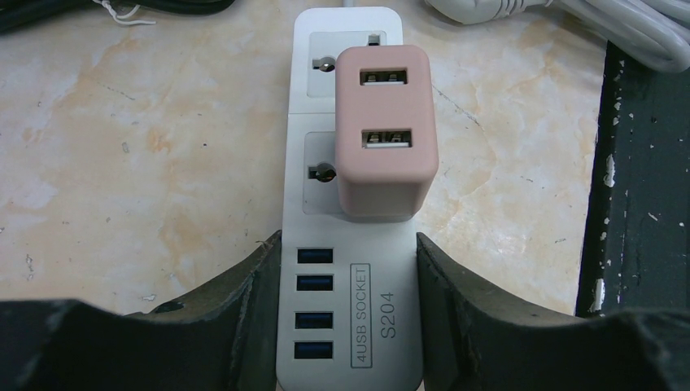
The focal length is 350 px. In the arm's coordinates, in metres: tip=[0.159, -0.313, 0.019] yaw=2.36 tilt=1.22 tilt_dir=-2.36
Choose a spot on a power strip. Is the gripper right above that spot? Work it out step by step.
Power strip: at (348, 311)
Where the gripper would land: (350, 241)
Offset right in the picture ≈ -0.001 m
Offset up in the picture ≈ -0.029 m
Picture right, in the arm's axes = (cos(yaw), sin(yaw)) = (cos(2.36), sin(2.36)) = (-0.710, 0.704)
Picture up, in the arm's axes = (-sin(yaw), cos(yaw)) = (-0.704, -0.710)
Move = offset right × picture right + offset up × picture up = -0.001 × (-0.710, 0.704) + (-0.029) × (-0.704, -0.710) = (0.021, 0.020) m
Target = tip + move = (0.159, -0.313) + (0.021, 0.020) = (0.180, -0.293) m
Length of the move = √(0.021² + 0.020²) = 0.029 m
Lined up (within 0.02 m)? 0.029 ≥ 0.02, so no
